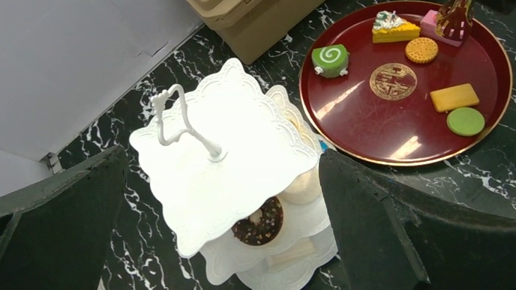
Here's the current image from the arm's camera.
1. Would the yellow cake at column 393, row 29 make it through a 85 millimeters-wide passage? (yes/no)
Yes
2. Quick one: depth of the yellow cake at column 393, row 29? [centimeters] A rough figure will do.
54 centimeters
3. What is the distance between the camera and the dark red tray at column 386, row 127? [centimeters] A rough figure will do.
51 centimeters
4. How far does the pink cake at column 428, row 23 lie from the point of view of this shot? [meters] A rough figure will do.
0.52 meters
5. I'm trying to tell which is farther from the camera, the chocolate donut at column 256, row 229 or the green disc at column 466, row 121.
The green disc
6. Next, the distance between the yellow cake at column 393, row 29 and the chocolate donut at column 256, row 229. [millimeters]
407 millimeters
